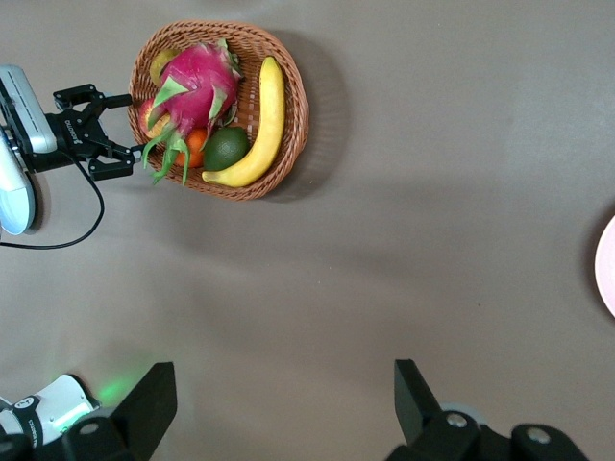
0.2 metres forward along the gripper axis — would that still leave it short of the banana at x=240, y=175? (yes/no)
Yes.
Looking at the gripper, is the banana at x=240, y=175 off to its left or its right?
Left, that's it.
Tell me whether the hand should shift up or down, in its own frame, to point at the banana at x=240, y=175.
It's up in the gripper's frame.
